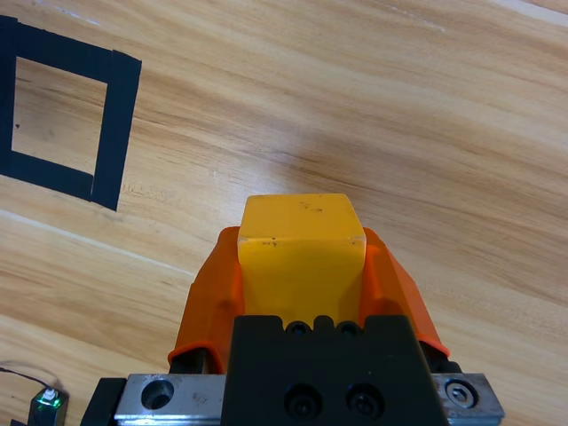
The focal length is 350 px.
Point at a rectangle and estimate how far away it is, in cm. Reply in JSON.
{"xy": [110, 134], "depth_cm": 22.9}
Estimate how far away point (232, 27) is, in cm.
20.3
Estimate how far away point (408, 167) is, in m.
0.216
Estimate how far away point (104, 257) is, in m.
0.256
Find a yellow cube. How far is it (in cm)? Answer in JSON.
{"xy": [300, 252], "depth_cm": 12.0}
